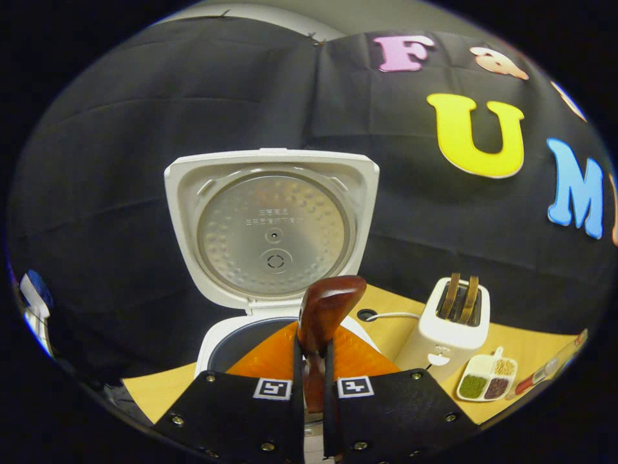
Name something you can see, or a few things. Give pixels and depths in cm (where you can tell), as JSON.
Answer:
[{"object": "dark inner pot", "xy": [239, 338]}, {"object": "bottle", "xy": [541, 375]}, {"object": "spoon", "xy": [326, 309], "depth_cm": 8.9}, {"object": "white toaster", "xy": [444, 332], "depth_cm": 20.7}, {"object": "open lid", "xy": [274, 225], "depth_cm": 22.6}]

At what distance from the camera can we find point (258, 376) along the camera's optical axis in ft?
0.231

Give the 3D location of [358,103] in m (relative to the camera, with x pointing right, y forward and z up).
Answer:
(0.199, 0.675, 0.599)

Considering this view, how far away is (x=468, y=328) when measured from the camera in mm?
196

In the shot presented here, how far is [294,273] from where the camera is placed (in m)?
0.259

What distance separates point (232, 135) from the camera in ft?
2.415

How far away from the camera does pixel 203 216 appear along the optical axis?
0.660 ft

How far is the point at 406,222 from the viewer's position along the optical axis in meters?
0.675

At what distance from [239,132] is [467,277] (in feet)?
3.612

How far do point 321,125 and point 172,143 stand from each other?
2.103 feet

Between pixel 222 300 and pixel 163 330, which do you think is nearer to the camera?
pixel 222 300

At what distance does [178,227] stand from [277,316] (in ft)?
0.615

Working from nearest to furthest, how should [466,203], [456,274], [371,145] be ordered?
[456,274] < [466,203] < [371,145]

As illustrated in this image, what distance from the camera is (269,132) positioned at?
32.78 inches

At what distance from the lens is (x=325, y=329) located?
9.6 cm

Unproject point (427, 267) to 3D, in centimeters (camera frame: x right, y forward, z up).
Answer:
(43.1, 65.7, -14.3)

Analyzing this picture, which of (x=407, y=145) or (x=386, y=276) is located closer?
(x=407, y=145)

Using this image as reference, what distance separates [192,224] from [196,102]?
2.623 feet
